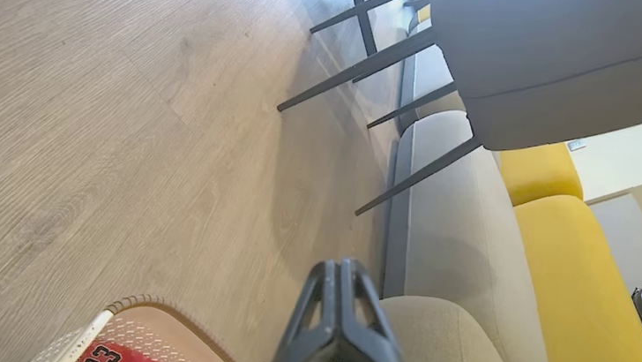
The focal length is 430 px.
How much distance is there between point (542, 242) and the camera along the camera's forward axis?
173.9cm

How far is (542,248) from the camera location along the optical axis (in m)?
1.72

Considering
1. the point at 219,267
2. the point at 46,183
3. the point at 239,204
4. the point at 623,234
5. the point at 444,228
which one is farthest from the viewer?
the point at 623,234

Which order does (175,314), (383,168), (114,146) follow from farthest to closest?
(383,168)
(114,146)
(175,314)

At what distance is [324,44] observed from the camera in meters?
1.48

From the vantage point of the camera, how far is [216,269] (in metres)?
0.72

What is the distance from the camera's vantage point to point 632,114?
2.926 ft

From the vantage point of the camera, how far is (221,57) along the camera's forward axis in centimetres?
95.9

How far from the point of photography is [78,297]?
515 mm

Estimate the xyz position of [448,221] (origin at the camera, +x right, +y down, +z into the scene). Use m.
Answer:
(0.364, 0.114, 1.209)

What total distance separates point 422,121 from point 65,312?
1.47 metres

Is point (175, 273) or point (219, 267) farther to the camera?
point (219, 267)

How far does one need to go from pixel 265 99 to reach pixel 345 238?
0.41 meters

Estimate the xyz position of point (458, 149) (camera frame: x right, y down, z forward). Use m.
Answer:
(0.373, -0.086, 1.166)

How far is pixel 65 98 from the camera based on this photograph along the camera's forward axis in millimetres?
609

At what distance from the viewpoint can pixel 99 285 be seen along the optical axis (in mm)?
543

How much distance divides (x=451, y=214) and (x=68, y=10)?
995mm

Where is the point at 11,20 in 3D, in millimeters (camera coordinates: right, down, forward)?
(-399, -206, 586)

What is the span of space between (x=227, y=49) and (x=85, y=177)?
50.3 centimetres

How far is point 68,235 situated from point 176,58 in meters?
0.42

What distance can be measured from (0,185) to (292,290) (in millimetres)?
526

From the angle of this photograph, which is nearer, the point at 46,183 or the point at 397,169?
the point at 46,183

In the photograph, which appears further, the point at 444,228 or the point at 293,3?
the point at 293,3
